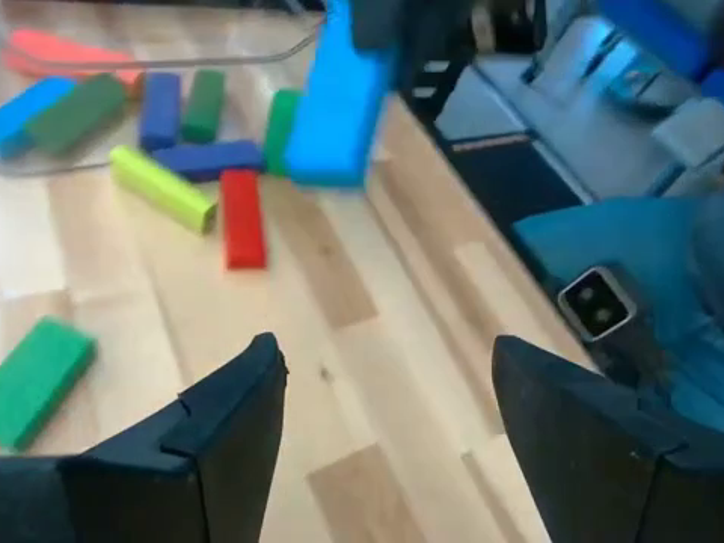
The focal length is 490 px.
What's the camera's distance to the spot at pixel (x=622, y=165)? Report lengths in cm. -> Somewhere near 214.1 centimetres.
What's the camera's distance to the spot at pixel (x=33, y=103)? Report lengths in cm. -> Somewhere near 30.9 centimetres.
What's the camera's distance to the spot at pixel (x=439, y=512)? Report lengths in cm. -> Somewhere near 26.5 centimetres.
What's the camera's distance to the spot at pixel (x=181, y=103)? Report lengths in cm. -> Somewhere near 35.8 centimetres.
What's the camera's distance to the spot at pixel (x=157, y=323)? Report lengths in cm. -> Somewhere near 27.4 centimetres.
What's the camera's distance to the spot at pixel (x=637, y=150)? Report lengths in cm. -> Somewhere near 226.8 centimetres.
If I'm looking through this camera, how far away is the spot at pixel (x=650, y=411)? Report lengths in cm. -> It's 7.1 centimetres away.
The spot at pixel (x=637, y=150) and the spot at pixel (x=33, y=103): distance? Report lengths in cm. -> ~248.9 centimetres
